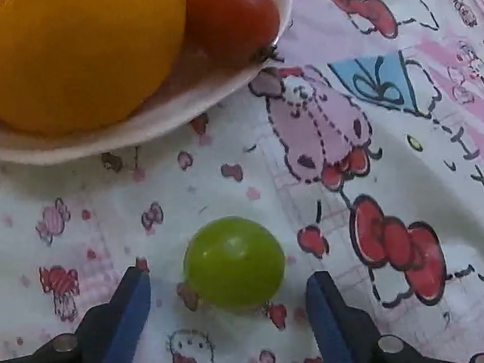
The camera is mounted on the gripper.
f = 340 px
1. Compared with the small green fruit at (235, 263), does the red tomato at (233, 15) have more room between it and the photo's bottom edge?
yes
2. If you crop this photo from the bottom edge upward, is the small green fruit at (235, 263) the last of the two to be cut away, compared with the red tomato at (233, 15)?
no
